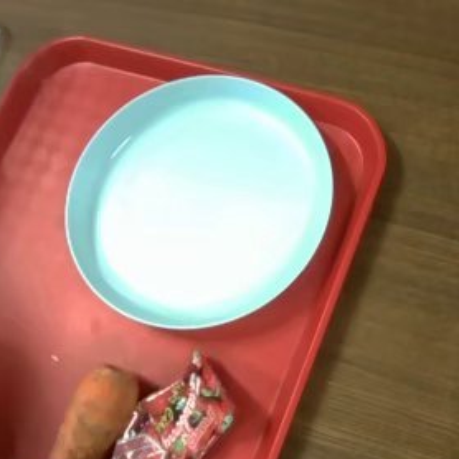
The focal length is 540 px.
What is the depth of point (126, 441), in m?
0.322
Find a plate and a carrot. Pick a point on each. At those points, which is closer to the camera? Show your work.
Plate: pixel (200, 192), depth ~ 37.9 cm
Carrot: pixel (106, 393), depth ~ 31.4 cm
Comparison: 31.4 < 37.9
Answer: carrot
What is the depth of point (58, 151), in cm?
40.8
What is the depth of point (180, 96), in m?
0.390
